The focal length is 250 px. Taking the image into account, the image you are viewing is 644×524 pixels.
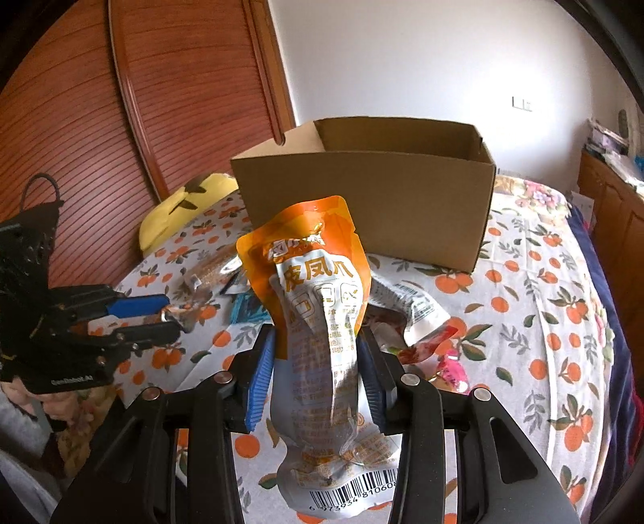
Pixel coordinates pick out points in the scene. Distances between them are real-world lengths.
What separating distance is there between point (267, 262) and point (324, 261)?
2.9cm

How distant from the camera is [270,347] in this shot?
0.334 ft

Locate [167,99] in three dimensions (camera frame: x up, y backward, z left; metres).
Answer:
(0.586, -0.607, 0.520)

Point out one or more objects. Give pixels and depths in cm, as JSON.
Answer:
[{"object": "open brown cardboard box", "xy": [370, 202], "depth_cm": 23.7}, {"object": "orange-topped pouch", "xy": [318, 323], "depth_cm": 9.6}]

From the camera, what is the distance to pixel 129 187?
0.625 meters

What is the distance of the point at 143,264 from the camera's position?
37.3cm

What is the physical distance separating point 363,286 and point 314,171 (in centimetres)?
16.7

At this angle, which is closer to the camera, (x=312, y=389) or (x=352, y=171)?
(x=312, y=389)

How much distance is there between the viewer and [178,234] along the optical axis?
16.93 inches

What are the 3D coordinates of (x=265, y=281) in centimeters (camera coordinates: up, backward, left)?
(-0.7, -11.7, 2.4)

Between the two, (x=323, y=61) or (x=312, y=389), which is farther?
(x=323, y=61)

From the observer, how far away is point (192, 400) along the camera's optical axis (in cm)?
6.4

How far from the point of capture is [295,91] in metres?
1.805

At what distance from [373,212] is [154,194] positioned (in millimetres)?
813

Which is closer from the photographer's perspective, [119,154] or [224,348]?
[224,348]

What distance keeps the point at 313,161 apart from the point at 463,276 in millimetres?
197

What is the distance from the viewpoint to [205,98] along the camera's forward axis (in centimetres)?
73.5

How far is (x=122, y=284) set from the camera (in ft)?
1.114
